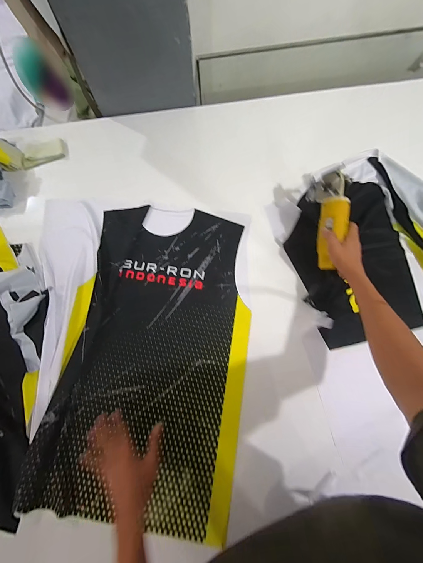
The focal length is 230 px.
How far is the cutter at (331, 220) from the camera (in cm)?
58.3
